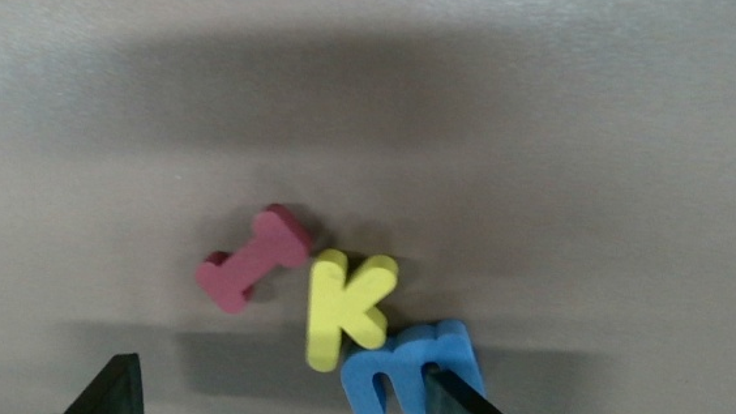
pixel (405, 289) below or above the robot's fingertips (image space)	Above.
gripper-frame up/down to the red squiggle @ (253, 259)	Up 41 mm.
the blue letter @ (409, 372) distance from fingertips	45 mm.
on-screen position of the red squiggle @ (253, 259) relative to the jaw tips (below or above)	Above.
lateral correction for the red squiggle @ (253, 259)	Left 8 mm.
